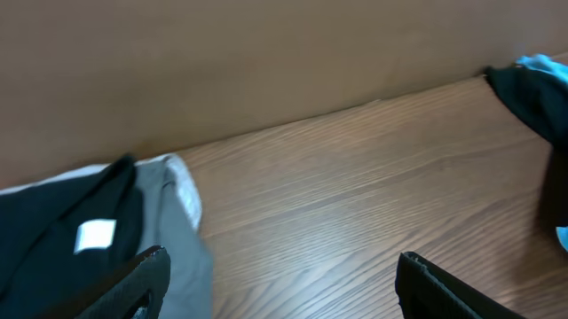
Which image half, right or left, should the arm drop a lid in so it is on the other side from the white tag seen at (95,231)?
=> right
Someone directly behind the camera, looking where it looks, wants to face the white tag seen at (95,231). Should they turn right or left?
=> left
